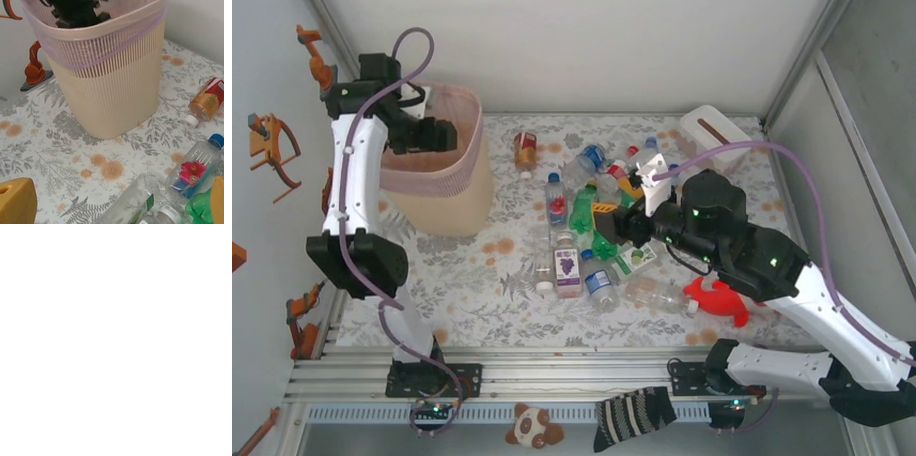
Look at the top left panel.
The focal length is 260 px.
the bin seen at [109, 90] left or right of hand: left
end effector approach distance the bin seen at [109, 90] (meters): 0.37
